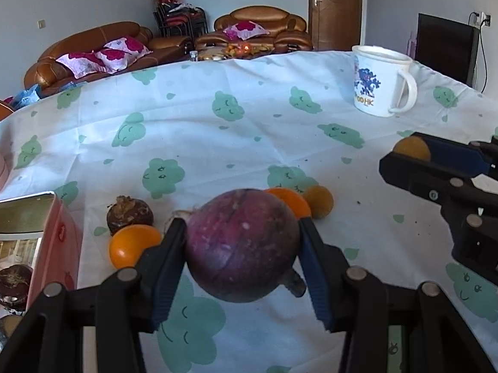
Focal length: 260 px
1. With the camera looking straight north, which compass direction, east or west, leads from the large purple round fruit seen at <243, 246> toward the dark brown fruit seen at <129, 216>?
west
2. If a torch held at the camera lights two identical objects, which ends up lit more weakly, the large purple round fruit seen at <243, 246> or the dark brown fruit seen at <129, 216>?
the dark brown fruit
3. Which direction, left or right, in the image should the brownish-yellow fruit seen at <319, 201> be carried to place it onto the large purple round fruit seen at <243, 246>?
left
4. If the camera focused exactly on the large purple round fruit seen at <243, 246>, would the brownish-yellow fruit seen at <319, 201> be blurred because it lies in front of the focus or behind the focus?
behind the focus
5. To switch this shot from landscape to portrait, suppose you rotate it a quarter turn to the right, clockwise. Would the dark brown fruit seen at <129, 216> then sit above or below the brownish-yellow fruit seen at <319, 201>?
above
